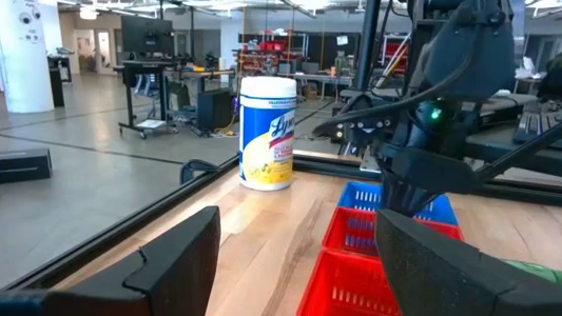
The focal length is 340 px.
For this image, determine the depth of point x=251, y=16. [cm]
477 cm
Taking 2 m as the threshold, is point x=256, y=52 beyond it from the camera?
Yes
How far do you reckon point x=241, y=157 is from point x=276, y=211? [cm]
14 cm
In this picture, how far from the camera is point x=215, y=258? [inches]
4 in
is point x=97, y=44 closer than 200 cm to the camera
No
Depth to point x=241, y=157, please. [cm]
64 cm
